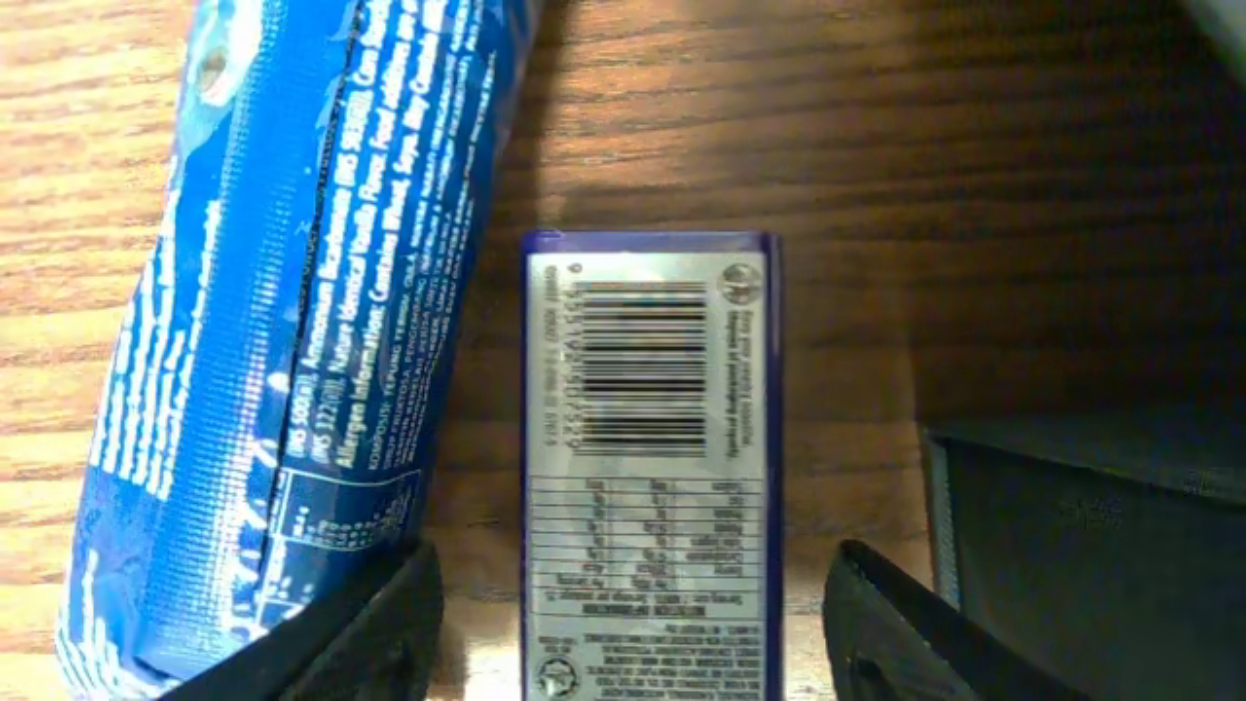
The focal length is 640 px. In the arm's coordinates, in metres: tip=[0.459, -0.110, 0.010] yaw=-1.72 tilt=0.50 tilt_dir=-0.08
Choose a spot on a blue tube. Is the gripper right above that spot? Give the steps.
Blue tube: pixel (293, 351)
Spot straight below the gripper: (622, 575)
Error right in the picture: about -0.039 m
Error up in the picture: about 0.032 m
Picture right, in the arm's axes = (cos(yaw), sin(yaw)) = (cos(-1.72), sin(-1.72)) = (-0.149, -0.989)
Picture up, in the arm's axes = (-sin(yaw), cos(yaw)) = (0.989, -0.149)
Move = error right * picture right + error up * picture up = -0.039 * (-0.149, -0.989) + 0.032 * (0.989, -0.149) = (0.037, 0.034) m
Goal = tip + move = (0.459, -0.110) + (0.037, 0.034) = (0.496, -0.076) m
Distance to move = sqrt(0.037^2 + 0.034^2) = 0.050 m
Lined up (within 0.02 m)? 0.050 >= 0.02, so no
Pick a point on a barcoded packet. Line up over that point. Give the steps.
Barcoded packet: pixel (653, 390)
Spot straight below the gripper: (622, 575)
Error right in the picture: about 0.005 m
Error up in the picture: about 0.028 m
Picture right, in the arm's axes = (cos(yaw), sin(yaw)) = (cos(-1.72), sin(-1.72)) = (-0.149, -0.989)
Picture up, in the arm's axes = (-sin(yaw), cos(yaw)) = (0.989, -0.149)
Move = error right * picture right + error up * picture up = 0.005 * (-0.149, -0.989) + 0.028 * (0.989, -0.149) = (0.027, -0.009) m
Goal = tip + move = (0.459, -0.110) + (0.027, -0.009) = (0.486, -0.119) m
Distance to move = sqrt(0.027^2 + (-0.009)^2) = 0.028 m
Already lined up (within 0.02 m)? 0.028 >= 0.02, so no
